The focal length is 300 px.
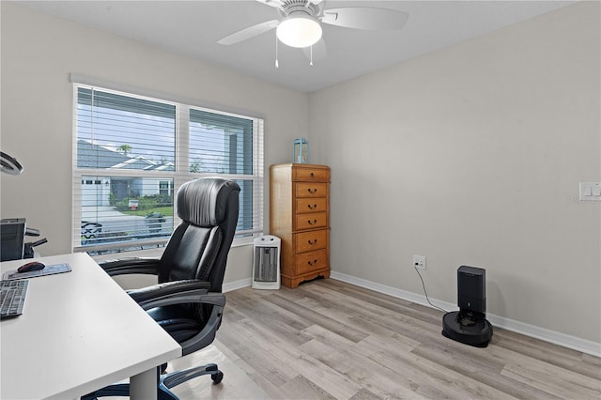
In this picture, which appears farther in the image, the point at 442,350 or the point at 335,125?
the point at 335,125

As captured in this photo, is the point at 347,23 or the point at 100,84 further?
the point at 100,84

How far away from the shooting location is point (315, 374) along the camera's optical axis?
1854 millimetres

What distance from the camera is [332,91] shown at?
12.5 ft

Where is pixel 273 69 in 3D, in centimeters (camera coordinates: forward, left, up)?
(329, 29, 141)

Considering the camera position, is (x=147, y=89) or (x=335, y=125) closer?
(x=147, y=89)

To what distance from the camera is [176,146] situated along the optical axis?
3.00 m

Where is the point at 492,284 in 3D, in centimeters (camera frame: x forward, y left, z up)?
(256, -161, -71)

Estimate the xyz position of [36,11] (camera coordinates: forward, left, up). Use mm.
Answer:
(2258, 1961, 1397)

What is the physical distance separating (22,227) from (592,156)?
3656mm

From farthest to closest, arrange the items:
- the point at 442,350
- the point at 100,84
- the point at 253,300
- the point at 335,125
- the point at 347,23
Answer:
1. the point at 335,125
2. the point at 253,300
3. the point at 100,84
4. the point at 442,350
5. the point at 347,23

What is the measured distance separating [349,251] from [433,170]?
1.34 meters

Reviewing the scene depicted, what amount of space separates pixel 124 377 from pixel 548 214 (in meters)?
2.78

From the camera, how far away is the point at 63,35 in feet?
7.77

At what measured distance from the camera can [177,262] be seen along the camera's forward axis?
1697 millimetres

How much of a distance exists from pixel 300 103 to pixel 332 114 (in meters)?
0.51

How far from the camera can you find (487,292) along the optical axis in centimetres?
258

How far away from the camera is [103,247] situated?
2.58 m

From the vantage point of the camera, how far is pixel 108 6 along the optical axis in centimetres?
220

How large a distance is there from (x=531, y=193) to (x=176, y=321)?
2612 millimetres

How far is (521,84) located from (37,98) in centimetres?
370

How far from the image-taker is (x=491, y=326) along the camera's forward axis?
2.29m

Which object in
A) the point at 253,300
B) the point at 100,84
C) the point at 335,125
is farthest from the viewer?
the point at 335,125
